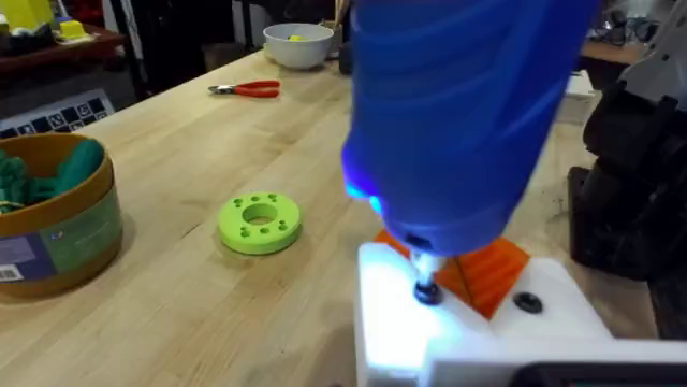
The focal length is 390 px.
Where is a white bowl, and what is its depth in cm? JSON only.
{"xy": [297, 43], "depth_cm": 79.4}
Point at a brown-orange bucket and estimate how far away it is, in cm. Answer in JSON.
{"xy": [54, 221], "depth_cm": 31.0}
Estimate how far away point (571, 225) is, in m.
0.452
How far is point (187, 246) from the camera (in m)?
0.407
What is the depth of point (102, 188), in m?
0.342
